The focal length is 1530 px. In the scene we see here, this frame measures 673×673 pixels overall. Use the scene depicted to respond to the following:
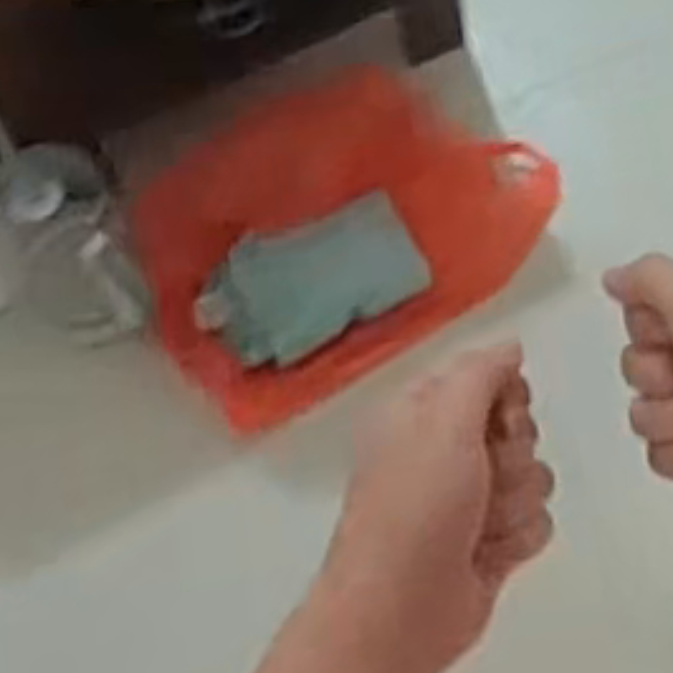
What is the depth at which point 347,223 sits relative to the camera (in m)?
1.583

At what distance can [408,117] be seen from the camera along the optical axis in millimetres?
1608

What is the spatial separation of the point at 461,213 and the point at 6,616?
0.580 metres

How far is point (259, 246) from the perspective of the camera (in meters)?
1.582

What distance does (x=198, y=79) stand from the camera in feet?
5.222

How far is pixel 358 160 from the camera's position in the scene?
1605mm

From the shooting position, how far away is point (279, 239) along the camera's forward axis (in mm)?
1580

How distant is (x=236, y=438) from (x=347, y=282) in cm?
18.8

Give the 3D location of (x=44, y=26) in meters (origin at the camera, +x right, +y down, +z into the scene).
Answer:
(-0.281, -0.300, 1.494)

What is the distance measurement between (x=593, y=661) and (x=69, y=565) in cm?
50.0

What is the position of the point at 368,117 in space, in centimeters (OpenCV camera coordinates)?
(3.2, -23.1, 160.9)

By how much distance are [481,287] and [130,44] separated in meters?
0.429

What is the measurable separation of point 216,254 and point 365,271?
0.536 ft

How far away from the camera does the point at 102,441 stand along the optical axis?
1.546 m

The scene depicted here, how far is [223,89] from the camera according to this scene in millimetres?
1604

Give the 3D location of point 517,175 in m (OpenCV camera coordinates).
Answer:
(0.189, -0.168, 1.591)

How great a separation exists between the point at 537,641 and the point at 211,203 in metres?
0.555

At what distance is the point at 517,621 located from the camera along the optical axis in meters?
1.380
